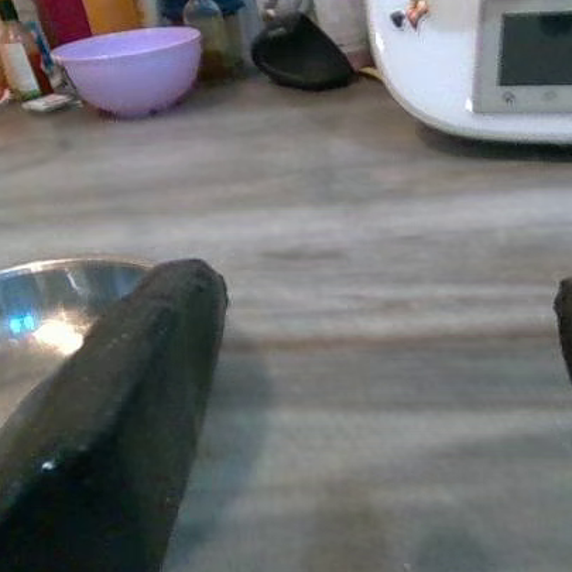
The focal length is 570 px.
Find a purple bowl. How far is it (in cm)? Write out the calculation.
Pixel: (132, 72)
Opposite edges: (73, 83), (198, 63)
Apparent size = sqrt((198 - 73)^2 + (83 - 63)^2) = 127 px
Actual size: about 11.5 cm
Distance = focal length * actual size / apparent size = 570 * 11.5 / 127 = 51.6 cm
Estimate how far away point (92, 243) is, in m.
0.335
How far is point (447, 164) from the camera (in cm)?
39.1
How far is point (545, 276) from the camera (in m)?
0.268
